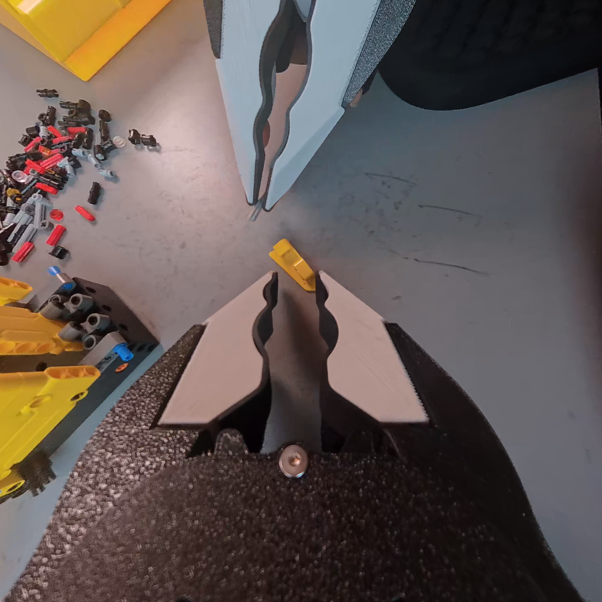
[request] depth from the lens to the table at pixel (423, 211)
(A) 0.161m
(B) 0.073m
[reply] A
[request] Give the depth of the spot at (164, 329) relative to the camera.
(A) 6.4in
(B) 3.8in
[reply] A
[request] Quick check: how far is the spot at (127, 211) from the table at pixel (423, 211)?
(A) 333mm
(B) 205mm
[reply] B
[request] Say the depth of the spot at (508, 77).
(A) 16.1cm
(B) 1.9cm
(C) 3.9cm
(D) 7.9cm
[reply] A
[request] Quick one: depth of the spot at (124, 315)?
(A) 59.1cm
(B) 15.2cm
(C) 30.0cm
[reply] B
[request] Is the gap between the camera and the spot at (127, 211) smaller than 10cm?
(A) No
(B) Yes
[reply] A
